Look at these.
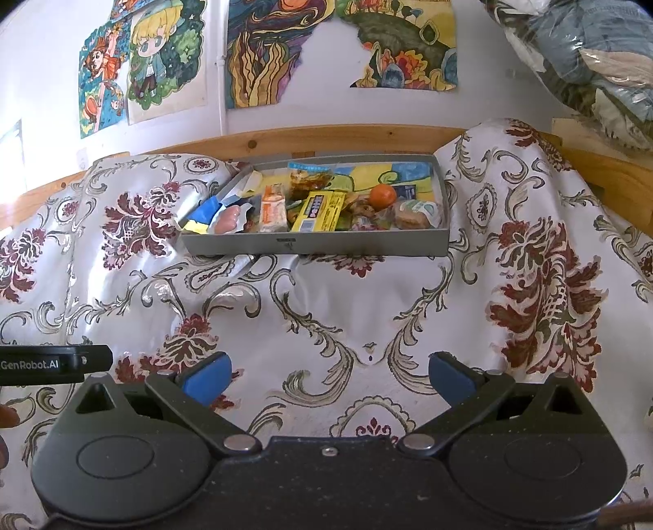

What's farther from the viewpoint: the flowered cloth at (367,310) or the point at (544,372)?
My answer is the flowered cloth at (367,310).
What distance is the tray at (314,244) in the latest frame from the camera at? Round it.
Estimated at 14 inches.
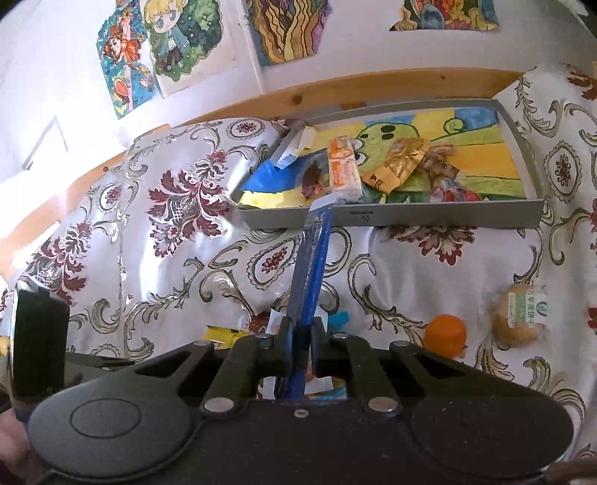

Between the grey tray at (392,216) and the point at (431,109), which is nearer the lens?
The grey tray at (392,216) is closest.
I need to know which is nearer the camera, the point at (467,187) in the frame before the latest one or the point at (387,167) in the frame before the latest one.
It looks like the point at (467,187) in the frame before the latest one is nearer.
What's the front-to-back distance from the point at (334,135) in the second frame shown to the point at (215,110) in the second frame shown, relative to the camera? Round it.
Roughly 4 inches farther from the camera.
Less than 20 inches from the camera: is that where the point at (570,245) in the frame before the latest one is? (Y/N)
Y
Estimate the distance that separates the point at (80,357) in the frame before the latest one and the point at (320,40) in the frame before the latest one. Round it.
I'd say 28 inches.
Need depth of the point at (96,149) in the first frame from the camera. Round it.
I'd estimate 26 inches.
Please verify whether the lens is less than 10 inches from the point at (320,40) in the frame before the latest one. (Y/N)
N
